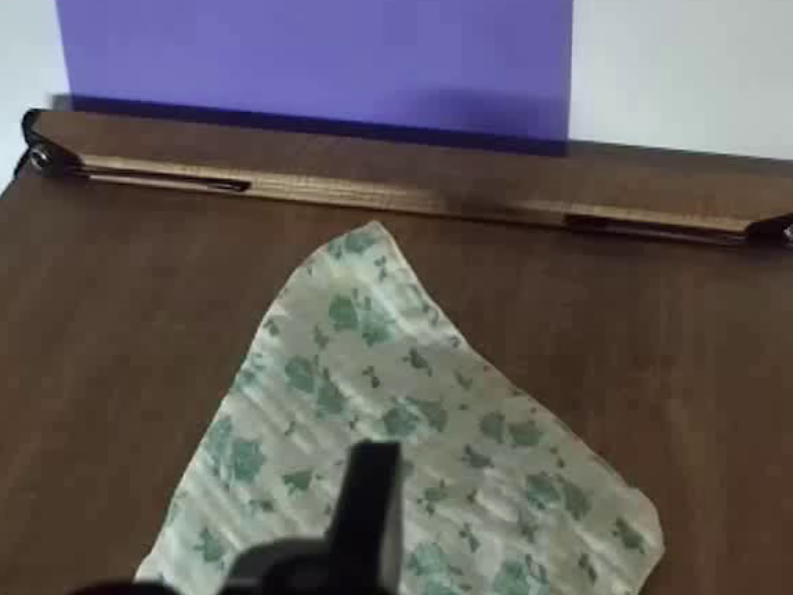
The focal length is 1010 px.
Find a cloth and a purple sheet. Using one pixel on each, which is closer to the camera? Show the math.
Cloth: at (529, 522), depth ≈ 34.5 cm
Purple sheet: at (376, 39), depth ≈ 49.8 cm
Comparison: 34.5 < 49.8
Closer: cloth
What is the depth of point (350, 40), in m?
0.500
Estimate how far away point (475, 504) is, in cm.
35.1
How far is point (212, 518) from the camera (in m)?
0.345
